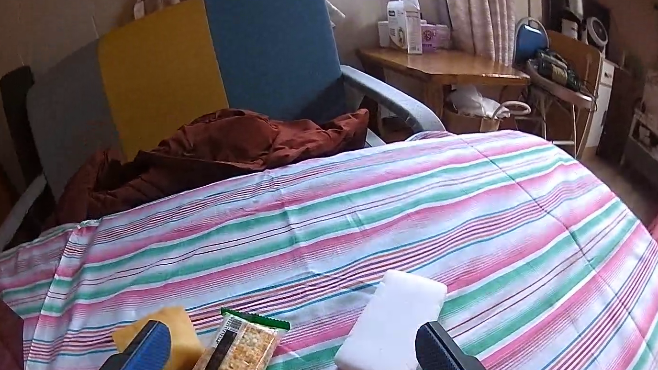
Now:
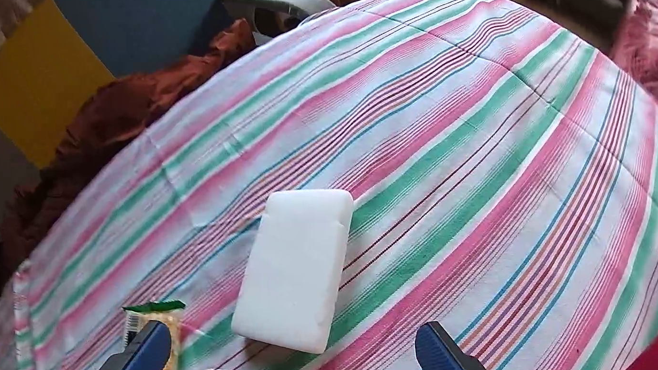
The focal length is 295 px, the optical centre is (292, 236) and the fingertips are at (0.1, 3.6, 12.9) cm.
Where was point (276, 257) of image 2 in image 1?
[384, 315]
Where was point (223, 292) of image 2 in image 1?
[325, 329]
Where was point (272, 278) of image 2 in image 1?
[377, 329]
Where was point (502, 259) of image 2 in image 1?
[531, 361]
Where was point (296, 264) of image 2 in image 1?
[402, 325]
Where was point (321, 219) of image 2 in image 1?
[425, 300]
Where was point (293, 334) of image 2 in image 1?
out of view
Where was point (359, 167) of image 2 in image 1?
[451, 273]
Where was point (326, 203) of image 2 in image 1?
[430, 289]
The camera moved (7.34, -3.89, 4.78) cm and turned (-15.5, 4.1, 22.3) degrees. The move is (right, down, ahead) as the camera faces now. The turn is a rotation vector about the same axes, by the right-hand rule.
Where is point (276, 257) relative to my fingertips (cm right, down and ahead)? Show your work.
In image 1: (384, 315)
Lens distortion: too large to triangulate
Estimated depth ≈ 17.5 cm
Right of the camera = (x - centre x) · depth / focal length = (276 - 292) · 17.5 / 295 = -0.9 cm
Down from the camera = (y - centre y) · depth / focal length = (257 - 236) · 17.5 / 295 = 1.2 cm
From the fingertips = (right, down, depth) - fingertips = (-0.9, 1.2, 17.5) - (0.1, 3.6, 12.9) = (-1.0, -2.4, 4.6) cm
Would closing now pinch that exact spot? no
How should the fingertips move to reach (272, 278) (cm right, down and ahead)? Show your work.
In image 1: (377, 329)
Lens distortion: too large to triangulate
Estimated depth ≈ 17.0 cm
Right of the camera = (x - centre x) · depth / focal length = (272 - 292) · 17.0 / 295 = -1.2 cm
Down from the camera = (y - centre y) · depth / focal length = (278 - 236) · 17.0 / 295 = 2.4 cm
From the fingertips = (right, down, depth) - fingertips = (-1.2, 2.4, 17.0) - (0.1, 3.6, 12.9) = (-1.3, -1.2, 4.1) cm
Would closing now pinch that exact spot? no
